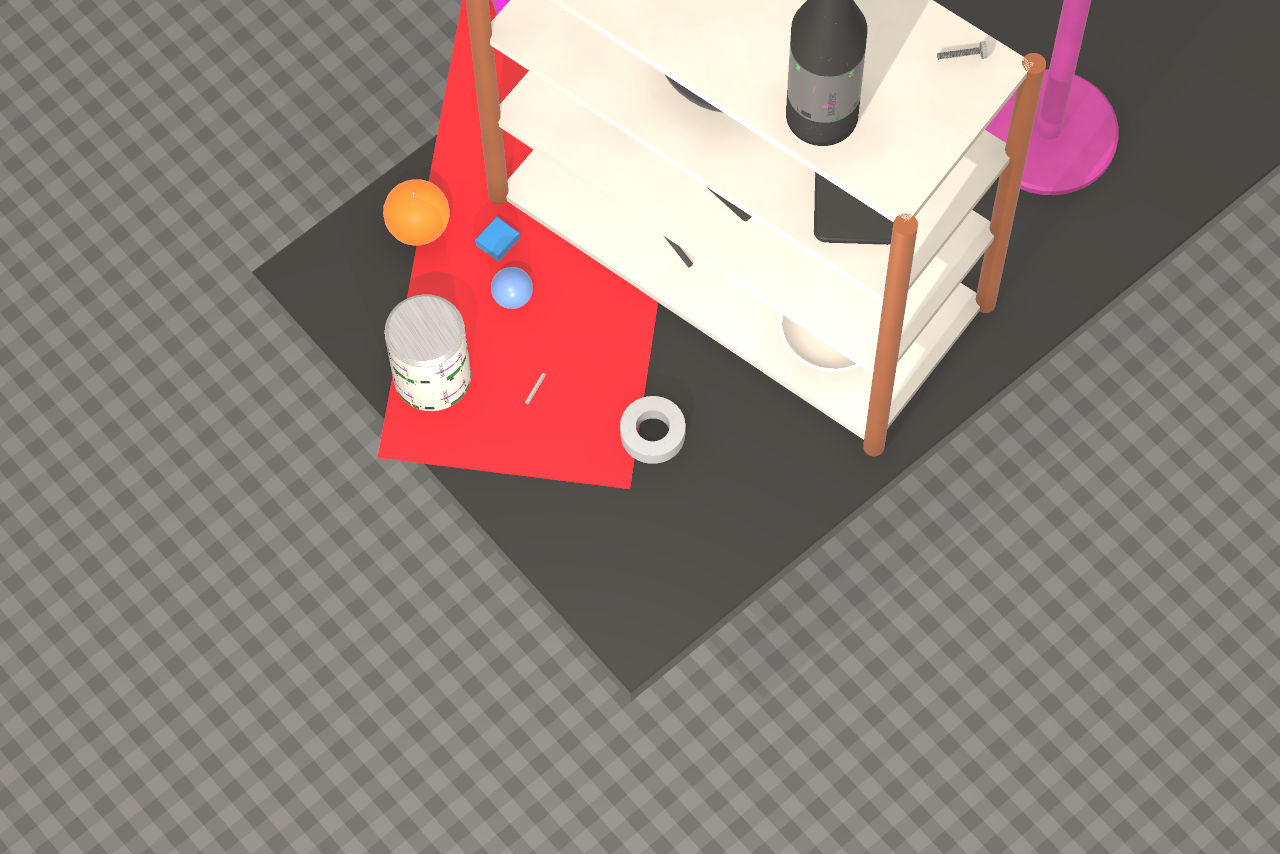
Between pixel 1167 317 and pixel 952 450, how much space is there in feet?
1.088

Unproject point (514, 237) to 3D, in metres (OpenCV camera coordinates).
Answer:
(-0.122, -0.184, 3.109)

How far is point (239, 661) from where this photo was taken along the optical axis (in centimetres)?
388.3

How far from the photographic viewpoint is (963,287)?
3.088 meters

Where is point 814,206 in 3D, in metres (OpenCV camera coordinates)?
(0.151, -0.191, 2.778)

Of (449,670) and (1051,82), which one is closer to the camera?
(1051,82)

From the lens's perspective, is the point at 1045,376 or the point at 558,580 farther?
the point at 1045,376

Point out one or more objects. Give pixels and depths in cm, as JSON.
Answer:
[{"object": "can", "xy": [428, 352], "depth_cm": 295.6}]

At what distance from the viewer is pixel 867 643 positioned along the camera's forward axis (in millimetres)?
3884

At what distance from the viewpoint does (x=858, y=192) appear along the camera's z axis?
2.621 metres

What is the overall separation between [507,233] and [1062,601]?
1.095 m

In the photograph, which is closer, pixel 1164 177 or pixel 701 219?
pixel 701 219

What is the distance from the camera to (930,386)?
3060mm

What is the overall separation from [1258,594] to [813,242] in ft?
4.370

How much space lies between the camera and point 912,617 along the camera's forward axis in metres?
3.896

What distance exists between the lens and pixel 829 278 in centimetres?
292.5

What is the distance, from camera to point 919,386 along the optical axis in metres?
3.053

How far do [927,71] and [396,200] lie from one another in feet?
2.080
